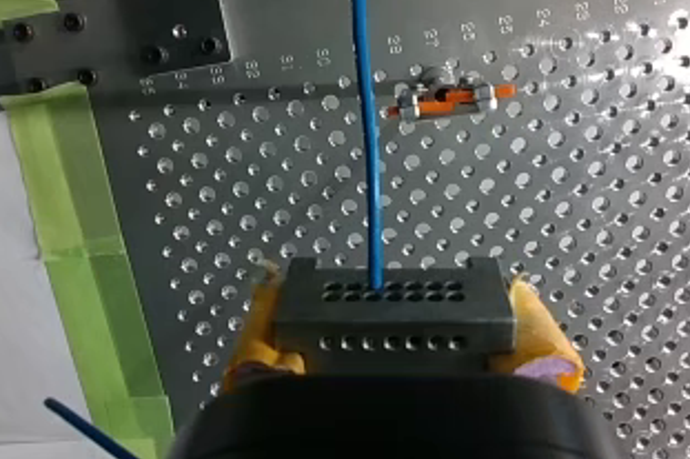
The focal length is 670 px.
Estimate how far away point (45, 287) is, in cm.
40.3
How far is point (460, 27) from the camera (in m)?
0.36
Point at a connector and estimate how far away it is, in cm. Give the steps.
Pixel: (393, 313)
Endpoints: (276, 315), (511, 315)
Size in pixels = 511 − 276 = 235 px
Real size ≈ 4.1 cm
Distance from the camera = focal length × real size ÷ size in pixels = 670 × 4.1 ÷ 235 = 11.7 cm
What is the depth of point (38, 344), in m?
0.41
